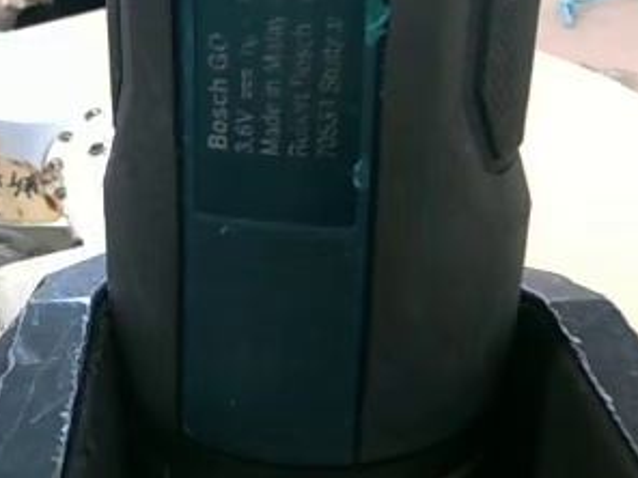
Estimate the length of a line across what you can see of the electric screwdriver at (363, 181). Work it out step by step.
True span: about 3.4 cm
Endpoints: (106, 181), (524, 181)
Apparent span = 524 - 106 = 418 px
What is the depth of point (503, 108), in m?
0.062
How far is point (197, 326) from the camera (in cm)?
6.7
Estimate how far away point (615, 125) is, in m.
0.397
